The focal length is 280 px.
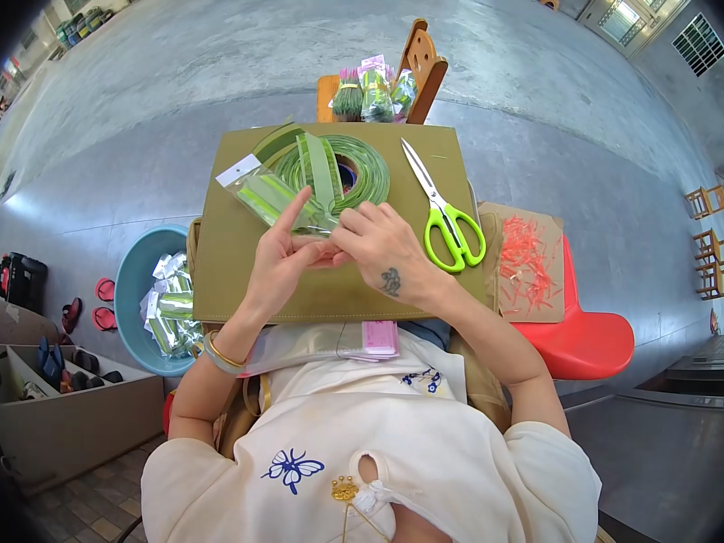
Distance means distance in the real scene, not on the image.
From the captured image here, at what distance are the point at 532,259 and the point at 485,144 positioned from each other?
670 millimetres

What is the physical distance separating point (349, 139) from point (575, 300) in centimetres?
70.2

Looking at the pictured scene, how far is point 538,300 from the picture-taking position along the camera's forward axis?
1.958 ft

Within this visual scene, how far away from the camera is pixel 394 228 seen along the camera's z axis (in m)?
0.270

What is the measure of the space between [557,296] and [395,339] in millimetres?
533

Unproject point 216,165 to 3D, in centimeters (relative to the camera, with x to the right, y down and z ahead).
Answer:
(-26.0, -18.7, 42.0)

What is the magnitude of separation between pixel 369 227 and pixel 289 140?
25.3 centimetres

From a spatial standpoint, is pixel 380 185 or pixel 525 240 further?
pixel 525 240

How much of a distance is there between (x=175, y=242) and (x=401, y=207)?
1.889 ft

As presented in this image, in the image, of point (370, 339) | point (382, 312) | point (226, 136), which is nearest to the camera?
point (370, 339)

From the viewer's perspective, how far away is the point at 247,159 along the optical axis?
0.374 m

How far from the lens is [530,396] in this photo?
255mm

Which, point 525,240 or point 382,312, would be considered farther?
point 525,240

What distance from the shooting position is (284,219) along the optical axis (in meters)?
0.273

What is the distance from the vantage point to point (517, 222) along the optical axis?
2.011 feet

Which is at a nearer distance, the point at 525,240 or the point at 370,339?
the point at 370,339

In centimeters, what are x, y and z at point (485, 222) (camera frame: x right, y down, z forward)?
(21.1, -8.5, 43.7)

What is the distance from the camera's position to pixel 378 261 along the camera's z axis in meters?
0.256

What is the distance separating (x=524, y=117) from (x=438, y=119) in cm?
51.5

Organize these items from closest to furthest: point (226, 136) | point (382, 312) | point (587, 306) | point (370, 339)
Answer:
point (370, 339), point (382, 312), point (226, 136), point (587, 306)

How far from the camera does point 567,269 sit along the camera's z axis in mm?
609

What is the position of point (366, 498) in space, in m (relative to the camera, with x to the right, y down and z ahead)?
(0.001, 0.160, 0.148)

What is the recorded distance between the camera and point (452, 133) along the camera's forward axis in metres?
0.455
